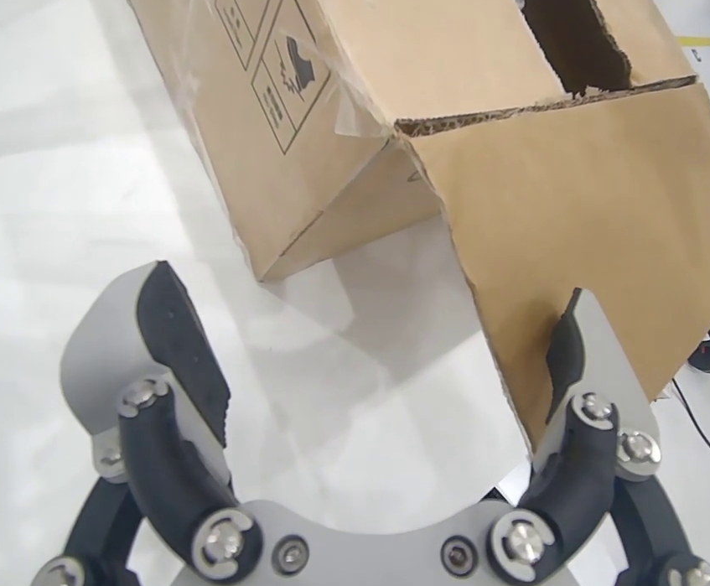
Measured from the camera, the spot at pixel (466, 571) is 6.2 cm away.
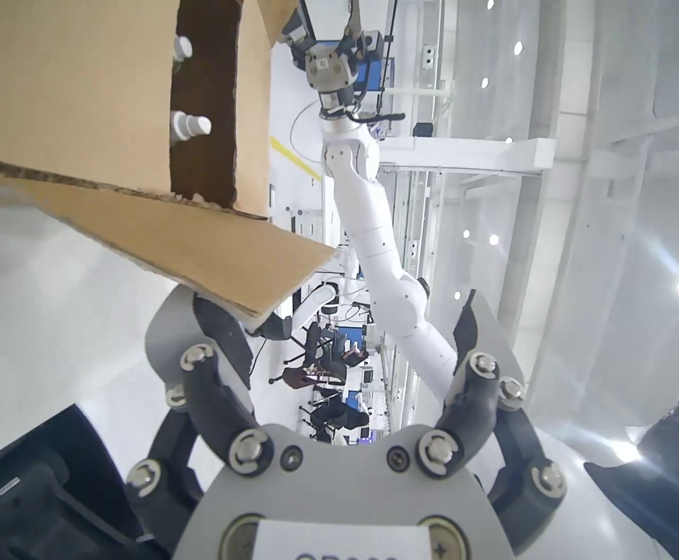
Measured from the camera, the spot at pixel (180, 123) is 22.6 cm away.
